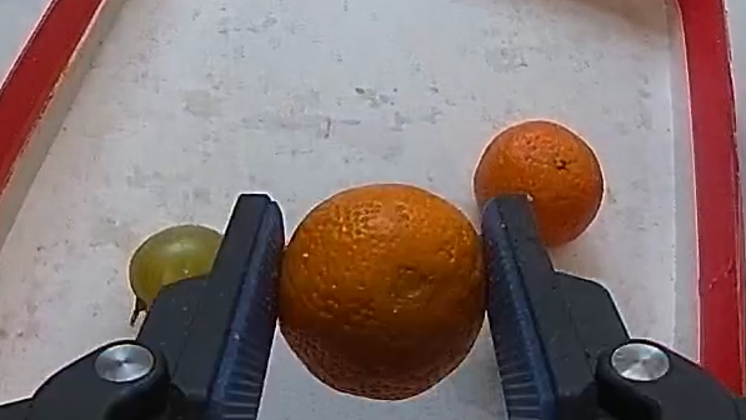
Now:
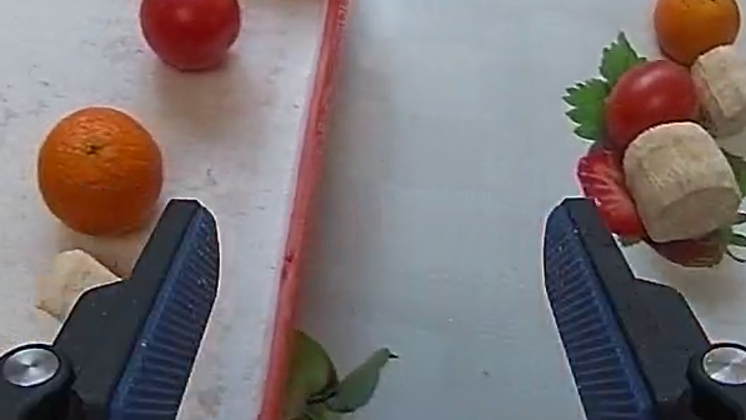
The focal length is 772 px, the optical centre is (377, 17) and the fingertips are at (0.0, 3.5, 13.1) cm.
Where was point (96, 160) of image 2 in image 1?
[566, 175]
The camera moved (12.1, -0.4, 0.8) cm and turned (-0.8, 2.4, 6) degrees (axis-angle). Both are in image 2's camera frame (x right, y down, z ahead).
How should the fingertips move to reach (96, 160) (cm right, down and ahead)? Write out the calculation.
In image 1: (566, 175)
Lens distortion: noticeable, but triangulation still works here
Corrected for the turn = (566, 175) rotated by (0.8, -2.4, -6) degrees = (546, 144)
Disparity in x = 546 - 96 = 450 px
Pixels from centre = 546 - 377 = 169 px
Depth = (focal length × move right - pixels from centre × move ahead) / disparity = (772 × 12.1 - 169 × 0.8) / 450 = (9341.2 - 135.2) / 450 = 9206 / 450 = 20.5 cm
Right of the camera ≈ -7.9 cm
Down from the camera ≈ 4.0 cm
Offset = (right, down, depth) - fingertips = (-7.9, 4.0, 20.5) - (0.0, 3.5, 13.1) = (-7.9, 0.5, 7.4) cm
If I closed now, would that point be between the fingertips? no
